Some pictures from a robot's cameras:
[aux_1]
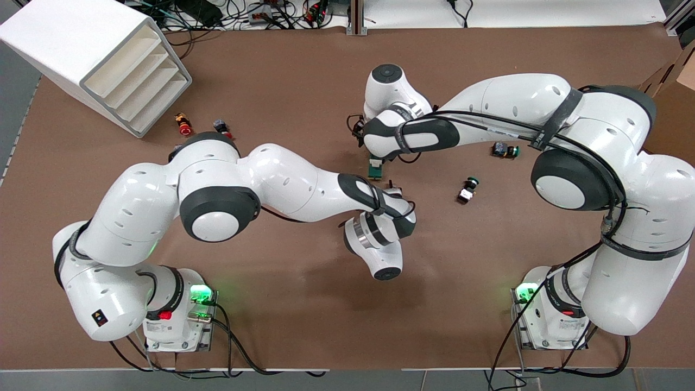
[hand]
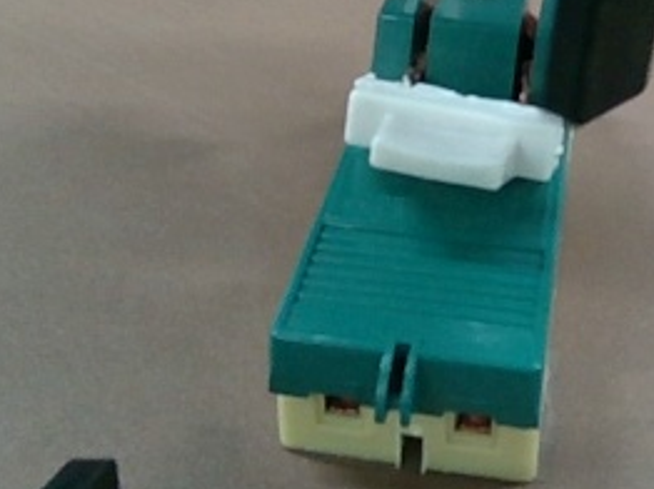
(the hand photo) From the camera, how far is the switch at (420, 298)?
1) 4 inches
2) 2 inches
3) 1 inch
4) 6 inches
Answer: 4)
